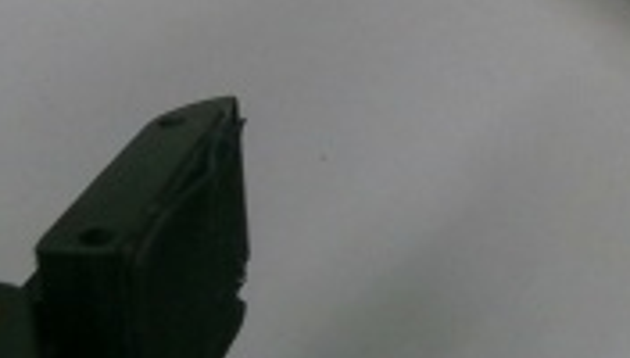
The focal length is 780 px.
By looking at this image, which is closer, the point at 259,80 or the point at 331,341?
the point at 331,341

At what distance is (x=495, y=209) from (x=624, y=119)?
0.037m

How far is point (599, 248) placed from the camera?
0.151m

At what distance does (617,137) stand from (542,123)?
1.6 centimetres

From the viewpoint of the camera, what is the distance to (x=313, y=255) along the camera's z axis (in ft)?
0.511

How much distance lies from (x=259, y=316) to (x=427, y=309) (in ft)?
0.104

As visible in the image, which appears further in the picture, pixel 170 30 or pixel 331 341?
pixel 170 30

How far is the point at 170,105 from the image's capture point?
6.89 inches

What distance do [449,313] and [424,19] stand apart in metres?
0.071

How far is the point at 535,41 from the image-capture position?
17.5cm

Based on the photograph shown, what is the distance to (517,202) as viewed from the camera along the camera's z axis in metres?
0.157

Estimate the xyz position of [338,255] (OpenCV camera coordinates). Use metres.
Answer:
(0.005, 0.015, 0.155)

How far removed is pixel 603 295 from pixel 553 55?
0.189ft

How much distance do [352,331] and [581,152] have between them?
0.061 meters

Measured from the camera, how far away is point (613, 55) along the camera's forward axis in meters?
0.172

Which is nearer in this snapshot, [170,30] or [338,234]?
[338,234]

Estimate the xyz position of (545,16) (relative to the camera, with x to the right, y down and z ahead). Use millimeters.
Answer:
(55, -39, 178)

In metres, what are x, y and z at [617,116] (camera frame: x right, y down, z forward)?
(0.067, -0.014, 0.164)

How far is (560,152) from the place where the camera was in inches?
6.35

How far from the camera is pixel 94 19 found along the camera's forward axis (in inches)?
7.41

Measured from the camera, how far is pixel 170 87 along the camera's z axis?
0.582ft
